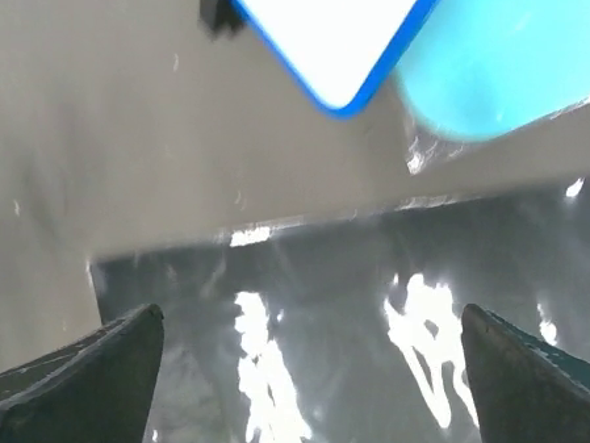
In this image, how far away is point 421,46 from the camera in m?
0.243

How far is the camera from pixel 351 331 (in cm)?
28.1

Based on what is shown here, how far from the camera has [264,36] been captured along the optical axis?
0.813ft

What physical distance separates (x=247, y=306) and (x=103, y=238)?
0.114 m

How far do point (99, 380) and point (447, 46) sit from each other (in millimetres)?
206

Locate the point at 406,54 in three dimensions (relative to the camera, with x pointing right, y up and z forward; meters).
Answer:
(0.054, 0.080, 0.246)

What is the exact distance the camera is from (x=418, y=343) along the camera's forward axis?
26.5cm

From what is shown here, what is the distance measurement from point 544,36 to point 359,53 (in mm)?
85

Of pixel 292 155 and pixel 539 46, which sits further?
pixel 292 155

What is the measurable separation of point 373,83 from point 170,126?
144 millimetres

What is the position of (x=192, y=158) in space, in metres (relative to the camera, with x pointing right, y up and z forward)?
(-0.060, 0.037, 0.308)

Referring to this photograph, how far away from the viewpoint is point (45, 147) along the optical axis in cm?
35.7

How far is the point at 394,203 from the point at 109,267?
0.652 ft

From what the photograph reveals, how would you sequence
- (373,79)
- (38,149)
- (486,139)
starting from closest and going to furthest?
(373,79)
(486,139)
(38,149)

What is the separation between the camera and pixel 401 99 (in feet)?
0.823

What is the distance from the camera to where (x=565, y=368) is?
0.094 meters

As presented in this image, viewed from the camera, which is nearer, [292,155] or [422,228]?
[422,228]

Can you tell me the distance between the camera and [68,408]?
9.5cm

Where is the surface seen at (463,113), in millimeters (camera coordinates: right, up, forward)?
(79, 51, 239)

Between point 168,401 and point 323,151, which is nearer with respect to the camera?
point 323,151

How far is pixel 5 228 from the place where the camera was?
38.6 cm

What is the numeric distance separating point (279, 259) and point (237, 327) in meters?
0.054

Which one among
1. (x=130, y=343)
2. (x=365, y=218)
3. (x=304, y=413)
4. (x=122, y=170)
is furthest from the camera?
(x=122, y=170)
